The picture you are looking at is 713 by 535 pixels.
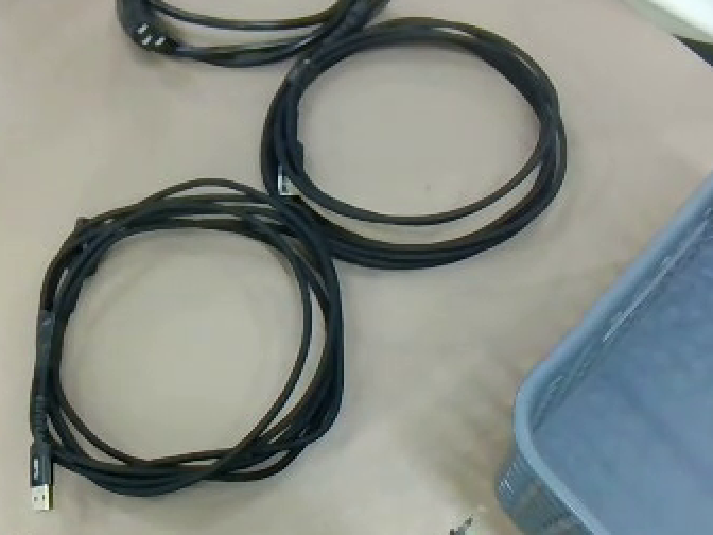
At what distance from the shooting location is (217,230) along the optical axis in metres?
0.41

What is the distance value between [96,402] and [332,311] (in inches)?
5.19

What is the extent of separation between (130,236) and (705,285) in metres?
0.32

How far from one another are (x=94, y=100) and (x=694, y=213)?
1.166ft

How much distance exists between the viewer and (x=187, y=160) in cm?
43.6

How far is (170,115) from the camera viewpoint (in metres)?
0.45

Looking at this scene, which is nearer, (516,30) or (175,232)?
(175,232)

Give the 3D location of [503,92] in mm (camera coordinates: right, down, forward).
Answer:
(90, -105, 448)

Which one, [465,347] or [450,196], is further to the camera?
[450,196]

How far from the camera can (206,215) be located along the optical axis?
0.41 metres

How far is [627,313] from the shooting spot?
0.998 feet

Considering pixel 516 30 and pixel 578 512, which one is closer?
pixel 578 512

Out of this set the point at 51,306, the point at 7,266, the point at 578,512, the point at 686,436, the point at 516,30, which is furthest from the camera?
the point at 516,30

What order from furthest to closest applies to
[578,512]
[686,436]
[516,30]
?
[516,30]
[686,436]
[578,512]

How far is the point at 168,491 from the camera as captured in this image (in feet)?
1.13

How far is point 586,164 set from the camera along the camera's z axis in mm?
427

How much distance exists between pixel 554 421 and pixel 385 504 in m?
0.09

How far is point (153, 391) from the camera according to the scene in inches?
14.92

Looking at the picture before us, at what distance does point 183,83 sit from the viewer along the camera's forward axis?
0.46 m

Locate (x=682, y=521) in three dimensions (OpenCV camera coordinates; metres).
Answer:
(0.165, 0.120, 0.343)

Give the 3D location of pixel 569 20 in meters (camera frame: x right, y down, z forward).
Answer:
(0.141, -0.161, 0.472)

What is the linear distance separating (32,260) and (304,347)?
0.17 metres

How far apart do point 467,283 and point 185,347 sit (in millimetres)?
151
